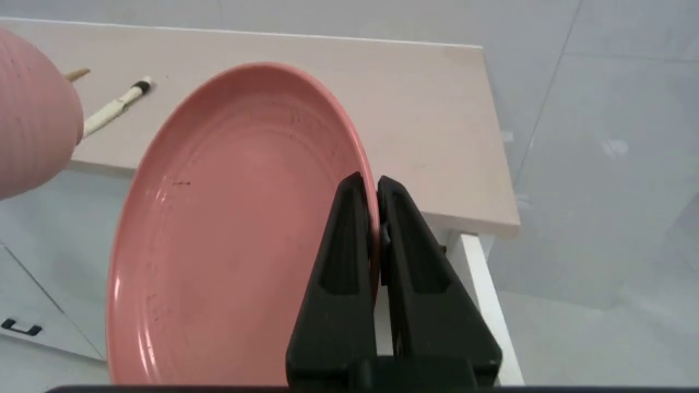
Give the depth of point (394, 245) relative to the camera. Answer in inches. The camera is 3.5 inches from point (394, 245).
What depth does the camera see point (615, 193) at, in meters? 0.843 meters.
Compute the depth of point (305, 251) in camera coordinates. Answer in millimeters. Depth: 140 millimeters.
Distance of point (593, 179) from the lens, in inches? 32.9 inches.
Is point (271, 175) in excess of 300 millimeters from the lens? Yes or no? No.
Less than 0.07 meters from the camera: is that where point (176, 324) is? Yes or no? No.
